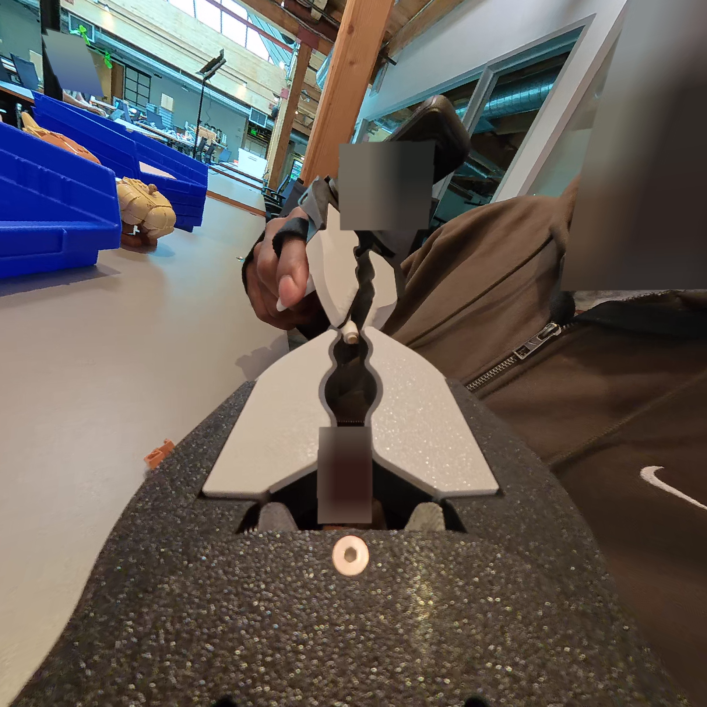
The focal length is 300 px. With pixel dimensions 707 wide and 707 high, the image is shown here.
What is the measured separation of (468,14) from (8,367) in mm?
4535

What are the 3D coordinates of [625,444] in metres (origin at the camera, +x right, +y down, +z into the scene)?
(0.146, 0.049, 0.159)

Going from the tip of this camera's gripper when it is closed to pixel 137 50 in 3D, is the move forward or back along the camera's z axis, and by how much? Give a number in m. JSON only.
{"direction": "forward", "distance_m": 4.542}

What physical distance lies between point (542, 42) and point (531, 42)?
0.127m

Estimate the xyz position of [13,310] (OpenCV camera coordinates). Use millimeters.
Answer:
(-263, -33, 229)

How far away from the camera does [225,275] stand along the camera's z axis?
465 millimetres

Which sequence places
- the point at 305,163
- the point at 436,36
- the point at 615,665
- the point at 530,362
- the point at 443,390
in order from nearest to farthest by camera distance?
the point at 615,665 < the point at 443,390 < the point at 530,362 < the point at 305,163 < the point at 436,36

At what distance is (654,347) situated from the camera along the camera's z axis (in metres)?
0.175

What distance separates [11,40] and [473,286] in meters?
7.730

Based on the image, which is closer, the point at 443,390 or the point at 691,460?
the point at 443,390

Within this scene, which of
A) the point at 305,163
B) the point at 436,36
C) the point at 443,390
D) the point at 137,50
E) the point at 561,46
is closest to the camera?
the point at 443,390

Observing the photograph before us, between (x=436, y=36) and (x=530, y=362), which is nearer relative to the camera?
(x=530, y=362)

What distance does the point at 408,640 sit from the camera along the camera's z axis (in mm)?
41

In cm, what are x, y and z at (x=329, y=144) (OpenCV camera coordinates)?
(-12.5, -106.8, 151.6)

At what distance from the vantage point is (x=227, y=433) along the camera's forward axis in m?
0.077

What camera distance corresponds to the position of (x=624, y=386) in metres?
0.173

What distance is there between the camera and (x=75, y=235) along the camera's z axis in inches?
10.98

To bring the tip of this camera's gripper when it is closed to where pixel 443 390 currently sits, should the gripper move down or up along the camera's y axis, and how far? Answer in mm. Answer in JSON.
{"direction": "down", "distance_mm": 21}

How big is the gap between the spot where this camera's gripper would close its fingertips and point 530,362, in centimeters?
14.5

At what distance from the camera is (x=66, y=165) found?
0.304m

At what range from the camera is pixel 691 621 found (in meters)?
0.126

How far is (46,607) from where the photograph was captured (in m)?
0.109

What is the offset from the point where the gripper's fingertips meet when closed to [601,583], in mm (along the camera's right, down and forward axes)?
(42, 48, -95)

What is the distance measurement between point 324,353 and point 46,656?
0.452ft

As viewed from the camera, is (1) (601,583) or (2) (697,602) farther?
(2) (697,602)

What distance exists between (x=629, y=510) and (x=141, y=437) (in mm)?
269

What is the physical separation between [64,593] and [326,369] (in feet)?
0.439
